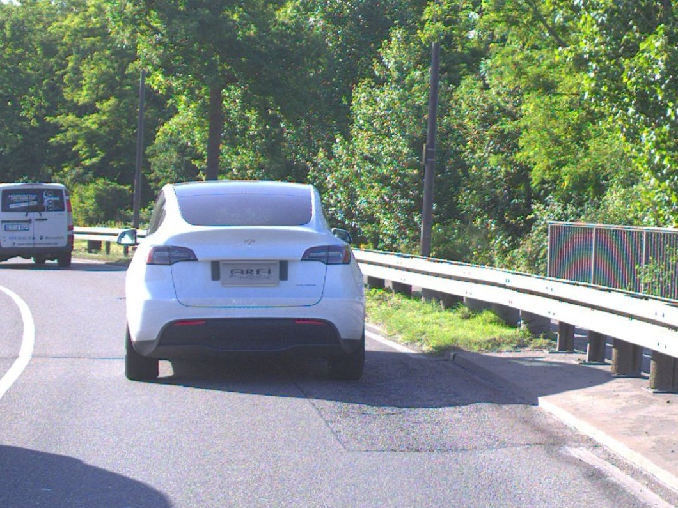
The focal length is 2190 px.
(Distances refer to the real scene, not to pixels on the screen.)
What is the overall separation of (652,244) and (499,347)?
7626mm

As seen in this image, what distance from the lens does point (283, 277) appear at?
1648 centimetres

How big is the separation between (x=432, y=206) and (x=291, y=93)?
7737 millimetres

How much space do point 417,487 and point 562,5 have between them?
22765mm

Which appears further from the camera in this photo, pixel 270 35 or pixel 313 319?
pixel 270 35

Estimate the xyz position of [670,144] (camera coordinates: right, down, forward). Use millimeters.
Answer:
(4024, -1326, 26534)

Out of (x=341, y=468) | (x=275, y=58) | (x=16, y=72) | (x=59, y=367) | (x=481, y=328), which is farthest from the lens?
(x=16, y=72)

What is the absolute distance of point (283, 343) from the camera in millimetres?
16500

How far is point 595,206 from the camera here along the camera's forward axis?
35652mm

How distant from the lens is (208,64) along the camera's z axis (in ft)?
149

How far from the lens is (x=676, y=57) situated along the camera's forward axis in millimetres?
25147

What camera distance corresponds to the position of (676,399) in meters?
14.8

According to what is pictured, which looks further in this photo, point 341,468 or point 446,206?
point 446,206

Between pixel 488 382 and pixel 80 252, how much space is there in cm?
3153

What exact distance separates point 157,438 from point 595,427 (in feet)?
8.86

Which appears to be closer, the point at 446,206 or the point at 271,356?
the point at 271,356

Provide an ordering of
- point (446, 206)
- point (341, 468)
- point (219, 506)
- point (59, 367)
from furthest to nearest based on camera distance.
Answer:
point (446, 206), point (59, 367), point (341, 468), point (219, 506)

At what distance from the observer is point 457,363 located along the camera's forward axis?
19014mm

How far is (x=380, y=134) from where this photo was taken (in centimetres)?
5398

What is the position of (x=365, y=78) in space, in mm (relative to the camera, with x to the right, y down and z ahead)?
(711, -4645, 58501)

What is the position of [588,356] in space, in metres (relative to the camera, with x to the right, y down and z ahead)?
(2.14, 0.88, 18.77)

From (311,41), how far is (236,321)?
100ft

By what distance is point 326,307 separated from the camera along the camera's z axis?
1653cm
